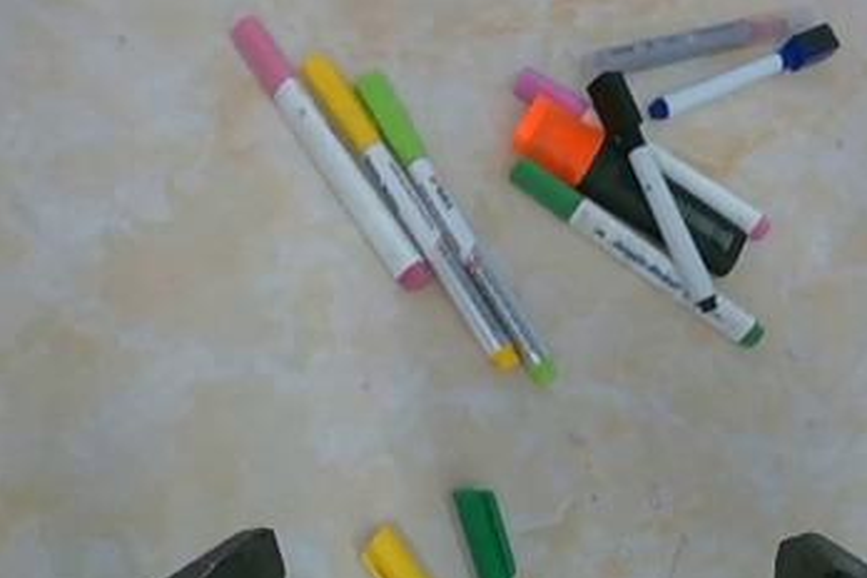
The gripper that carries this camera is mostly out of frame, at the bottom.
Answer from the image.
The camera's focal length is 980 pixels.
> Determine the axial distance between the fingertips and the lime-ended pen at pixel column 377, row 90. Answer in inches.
10 in
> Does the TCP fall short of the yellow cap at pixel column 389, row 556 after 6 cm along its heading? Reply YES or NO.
YES
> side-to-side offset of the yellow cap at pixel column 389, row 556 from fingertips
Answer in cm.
left: 5 cm
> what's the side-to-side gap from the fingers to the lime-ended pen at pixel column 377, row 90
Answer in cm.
left: 6 cm
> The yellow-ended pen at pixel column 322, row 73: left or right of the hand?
left
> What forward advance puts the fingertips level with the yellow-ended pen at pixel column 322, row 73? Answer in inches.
10 in
